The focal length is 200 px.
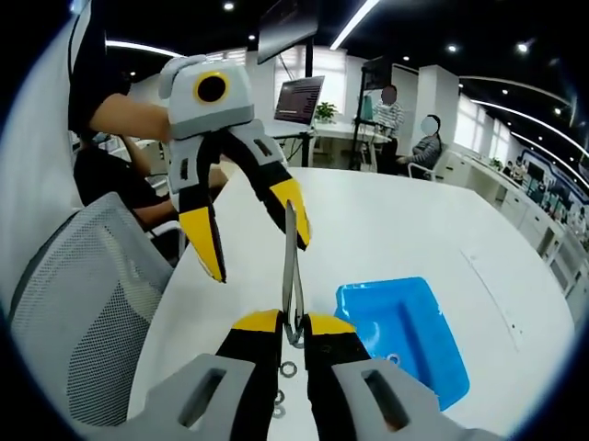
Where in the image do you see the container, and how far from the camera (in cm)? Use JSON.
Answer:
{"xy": [404, 322], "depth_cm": 20.3}

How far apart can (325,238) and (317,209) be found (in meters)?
0.103

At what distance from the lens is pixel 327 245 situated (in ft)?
1.098

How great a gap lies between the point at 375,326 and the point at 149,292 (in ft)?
1.066

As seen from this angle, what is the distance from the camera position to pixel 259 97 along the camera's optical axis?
3.561m

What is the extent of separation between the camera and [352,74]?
10.462ft

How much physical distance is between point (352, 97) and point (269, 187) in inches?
176.73

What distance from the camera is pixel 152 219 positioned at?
564 mm

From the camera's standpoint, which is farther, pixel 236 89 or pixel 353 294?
pixel 353 294

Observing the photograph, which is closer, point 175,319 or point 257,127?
point 257,127

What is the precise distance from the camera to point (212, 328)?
0.193m

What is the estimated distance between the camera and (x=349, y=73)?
3188mm

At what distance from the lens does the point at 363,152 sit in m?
2.170

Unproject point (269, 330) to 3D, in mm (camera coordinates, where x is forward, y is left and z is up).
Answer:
(81, 13, -50)

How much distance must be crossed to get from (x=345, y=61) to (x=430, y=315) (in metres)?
4.729

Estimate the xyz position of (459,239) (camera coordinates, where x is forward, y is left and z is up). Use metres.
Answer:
(0.359, -0.411, -0.039)

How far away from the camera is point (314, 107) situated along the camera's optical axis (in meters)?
0.660

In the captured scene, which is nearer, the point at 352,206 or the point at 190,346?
the point at 190,346
